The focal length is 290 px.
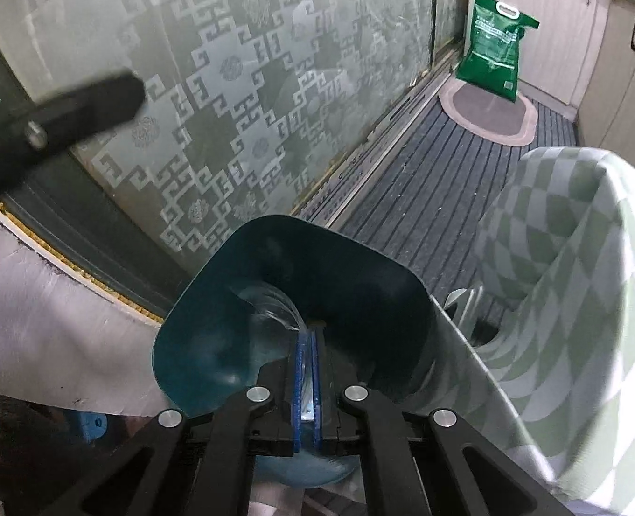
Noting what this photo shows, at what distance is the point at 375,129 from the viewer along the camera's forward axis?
1.917ft

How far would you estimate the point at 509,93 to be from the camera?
80.4cm

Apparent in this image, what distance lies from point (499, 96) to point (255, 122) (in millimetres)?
1082

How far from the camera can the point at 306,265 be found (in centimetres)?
33.9

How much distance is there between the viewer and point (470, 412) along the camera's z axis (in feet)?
0.394

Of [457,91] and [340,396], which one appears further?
[457,91]

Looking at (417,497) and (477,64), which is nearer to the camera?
(417,497)

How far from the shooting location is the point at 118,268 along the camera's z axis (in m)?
0.220

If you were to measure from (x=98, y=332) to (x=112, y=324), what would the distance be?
1.7cm

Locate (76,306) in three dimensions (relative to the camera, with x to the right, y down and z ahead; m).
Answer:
(-0.194, 0.038, 0.167)

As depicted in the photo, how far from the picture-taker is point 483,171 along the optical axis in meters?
0.660

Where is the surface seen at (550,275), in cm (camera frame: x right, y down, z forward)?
(16.0, 1.1, 14.8)

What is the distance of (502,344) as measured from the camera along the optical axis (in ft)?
0.671

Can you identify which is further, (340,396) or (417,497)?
(340,396)

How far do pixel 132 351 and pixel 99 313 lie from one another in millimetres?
69

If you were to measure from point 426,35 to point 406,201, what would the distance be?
1.628 ft

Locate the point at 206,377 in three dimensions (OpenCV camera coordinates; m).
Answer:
(-0.135, 0.147, 0.311)

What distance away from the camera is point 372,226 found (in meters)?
0.613

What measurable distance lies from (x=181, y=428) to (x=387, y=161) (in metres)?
0.716

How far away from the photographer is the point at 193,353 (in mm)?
295

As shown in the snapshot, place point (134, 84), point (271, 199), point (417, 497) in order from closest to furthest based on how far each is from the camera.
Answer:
point (417, 497) < point (134, 84) < point (271, 199)

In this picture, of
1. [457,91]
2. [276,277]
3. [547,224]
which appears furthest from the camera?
[457,91]

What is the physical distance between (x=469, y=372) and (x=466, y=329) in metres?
0.231
